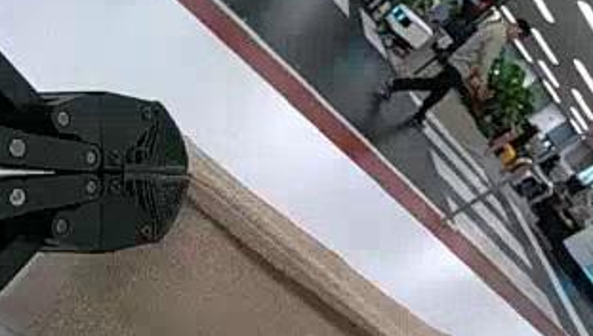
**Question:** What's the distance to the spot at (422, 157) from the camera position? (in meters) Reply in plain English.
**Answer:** From the lens, the spot at (422, 157) is about 4.5 metres away.

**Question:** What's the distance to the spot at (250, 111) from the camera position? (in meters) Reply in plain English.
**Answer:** From the lens, the spot at (250, 111) is about 0.5 metres away.

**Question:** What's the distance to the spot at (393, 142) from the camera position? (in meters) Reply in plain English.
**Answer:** From the lens, the spot at (393, 142) is about 4.0 metres away.

